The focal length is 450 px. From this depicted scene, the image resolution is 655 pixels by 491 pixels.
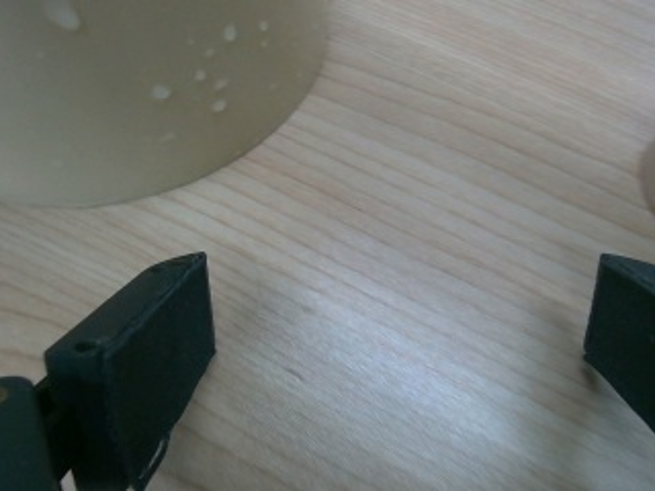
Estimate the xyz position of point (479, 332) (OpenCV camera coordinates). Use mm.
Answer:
(36, 21, 103)

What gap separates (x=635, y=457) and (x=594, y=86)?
0.11 m

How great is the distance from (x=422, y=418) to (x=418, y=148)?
7.4cm

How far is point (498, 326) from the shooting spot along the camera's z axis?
0.10 meters

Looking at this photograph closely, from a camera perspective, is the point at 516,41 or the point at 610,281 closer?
the point at 610,281

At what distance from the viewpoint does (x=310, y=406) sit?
9.8 centimetres

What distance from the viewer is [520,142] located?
5.01 inches

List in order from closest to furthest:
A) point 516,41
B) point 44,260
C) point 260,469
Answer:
1. point 260,469
2. point 44,260
3. point 516,41

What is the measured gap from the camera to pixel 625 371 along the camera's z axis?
0.251 feet

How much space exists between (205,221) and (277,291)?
2.8 centimetres

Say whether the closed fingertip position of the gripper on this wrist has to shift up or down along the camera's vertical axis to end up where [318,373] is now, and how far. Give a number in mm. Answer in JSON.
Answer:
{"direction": "down", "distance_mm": 21}

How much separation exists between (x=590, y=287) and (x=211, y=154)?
4.07 inches

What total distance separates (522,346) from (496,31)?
0.11 meters

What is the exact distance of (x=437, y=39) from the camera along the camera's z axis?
14.8 cm

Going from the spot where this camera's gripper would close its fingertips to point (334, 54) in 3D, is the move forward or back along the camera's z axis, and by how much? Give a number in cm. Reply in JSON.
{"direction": "forward", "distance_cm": 3.5}

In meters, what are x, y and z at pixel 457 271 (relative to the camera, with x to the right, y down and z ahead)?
(0.033, 0.006, 0.110)

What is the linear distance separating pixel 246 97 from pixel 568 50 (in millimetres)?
110

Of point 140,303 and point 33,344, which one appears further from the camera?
point 33,344

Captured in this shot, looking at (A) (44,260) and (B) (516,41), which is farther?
(B) (516,41)

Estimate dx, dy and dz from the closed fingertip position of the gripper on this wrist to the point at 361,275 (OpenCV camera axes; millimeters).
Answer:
(-9, -1, 0)

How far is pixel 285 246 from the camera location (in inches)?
4.56

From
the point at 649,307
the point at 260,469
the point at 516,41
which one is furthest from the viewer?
the point at 516,41

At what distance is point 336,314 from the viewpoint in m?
0.11

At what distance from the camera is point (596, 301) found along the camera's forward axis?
0.274ft

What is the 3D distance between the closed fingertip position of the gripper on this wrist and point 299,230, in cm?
2.8

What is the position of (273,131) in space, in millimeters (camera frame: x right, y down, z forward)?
(-16, -33, 132)

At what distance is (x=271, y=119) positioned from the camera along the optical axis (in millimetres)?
127
